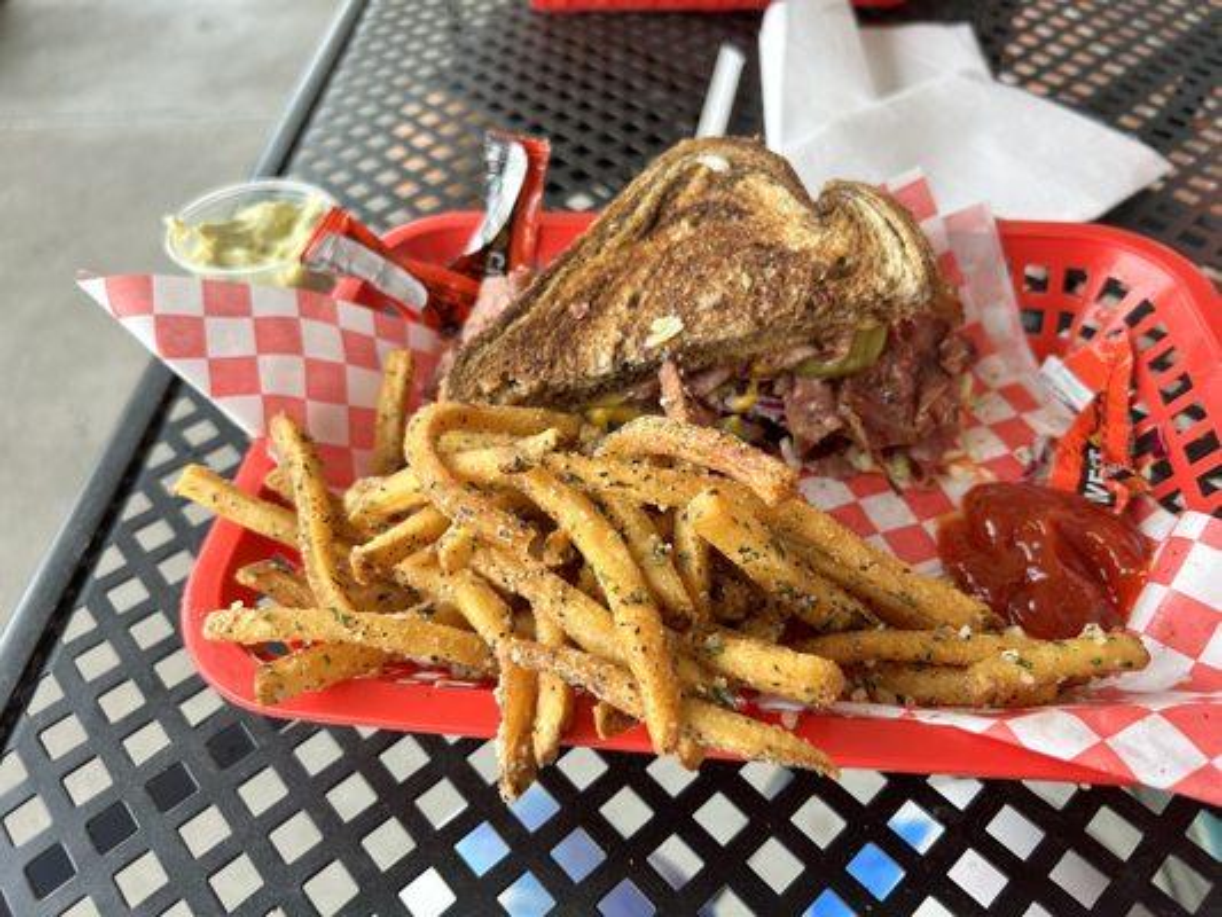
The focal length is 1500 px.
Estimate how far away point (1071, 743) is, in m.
0.311
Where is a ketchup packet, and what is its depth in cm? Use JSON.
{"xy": [1097, 420], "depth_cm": 40.4}
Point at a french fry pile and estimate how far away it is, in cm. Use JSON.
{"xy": [604, 588], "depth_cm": 31.5}
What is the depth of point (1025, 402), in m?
0.423
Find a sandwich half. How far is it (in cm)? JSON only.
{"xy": [739, 317], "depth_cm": 39.3}
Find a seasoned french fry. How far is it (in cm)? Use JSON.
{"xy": [693, 709], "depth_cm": 31.0}
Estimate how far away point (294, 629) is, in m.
0.326
